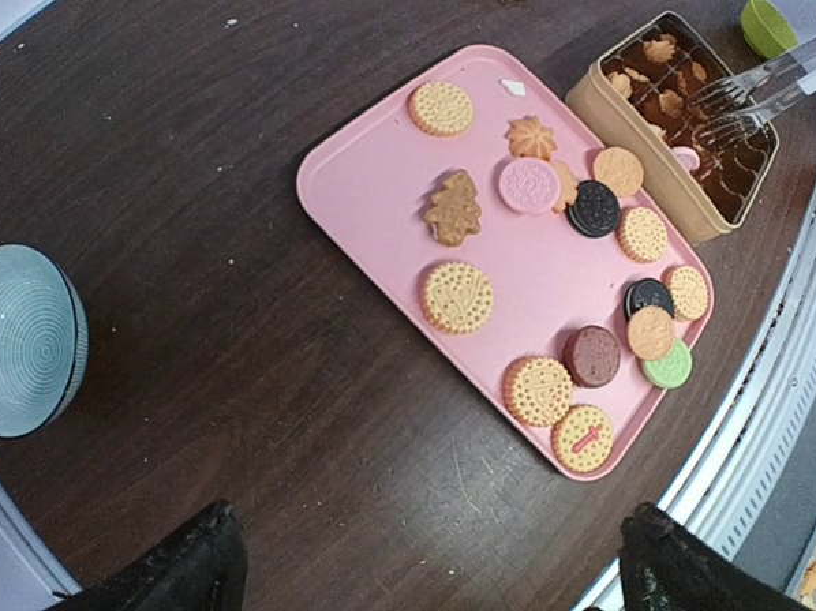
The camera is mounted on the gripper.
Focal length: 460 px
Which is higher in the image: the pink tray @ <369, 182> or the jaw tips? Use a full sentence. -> The pink tray @ <369, 182> is higher in the image.
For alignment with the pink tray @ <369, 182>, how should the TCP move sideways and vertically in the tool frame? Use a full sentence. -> The planar move that aligns the end effector with the pink tray @ <369, 182> is 1.7 inches left and 1.3 inches up.
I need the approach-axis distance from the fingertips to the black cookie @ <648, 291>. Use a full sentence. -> The forward offset of the black cookie @ <648, 291> from the gripper's fingertips along the gripper's axis is 9.6 inches.
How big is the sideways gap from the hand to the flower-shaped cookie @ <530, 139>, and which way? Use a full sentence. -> The sideways correction needed to align the end effector with the flower-shaped cookie @ <530, 139> is 3.0 inches right.
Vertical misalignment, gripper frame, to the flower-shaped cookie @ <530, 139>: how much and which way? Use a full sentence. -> The up/down move of the end effector in its own frame that lines it up with the flower-shaped cookie @ <530, 139> is 2.3 inches up.
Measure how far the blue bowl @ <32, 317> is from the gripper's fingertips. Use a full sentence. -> The blue bowl @ <32, 317> is located 10.8 inches from the end effector's fingertips.
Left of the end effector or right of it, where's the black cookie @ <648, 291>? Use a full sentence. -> The side of the gripper that the black cookie @ <648, 291> is on is the right.
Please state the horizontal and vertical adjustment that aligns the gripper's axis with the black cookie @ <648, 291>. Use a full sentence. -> In the gripper frame, pointing the fingers straight at the black cookie @ <648, 291> calls for a shift of 6.6 inches right and 1.8 inches down.
